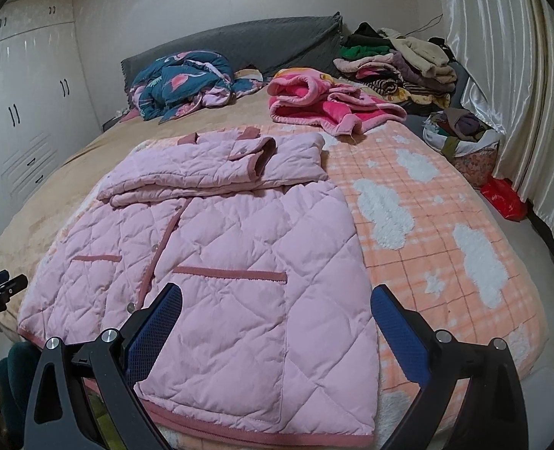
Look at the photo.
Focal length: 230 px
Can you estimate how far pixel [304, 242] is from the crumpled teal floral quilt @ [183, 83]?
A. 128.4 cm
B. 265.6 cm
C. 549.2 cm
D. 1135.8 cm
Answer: A
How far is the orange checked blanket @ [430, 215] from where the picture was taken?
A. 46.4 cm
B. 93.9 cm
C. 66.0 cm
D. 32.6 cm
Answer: D
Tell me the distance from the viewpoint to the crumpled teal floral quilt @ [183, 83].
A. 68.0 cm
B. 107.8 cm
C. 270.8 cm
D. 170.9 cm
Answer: B
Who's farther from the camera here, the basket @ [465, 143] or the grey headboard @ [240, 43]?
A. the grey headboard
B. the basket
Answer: A
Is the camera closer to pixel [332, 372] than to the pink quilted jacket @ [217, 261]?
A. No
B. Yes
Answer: B
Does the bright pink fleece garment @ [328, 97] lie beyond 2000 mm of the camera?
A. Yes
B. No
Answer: B
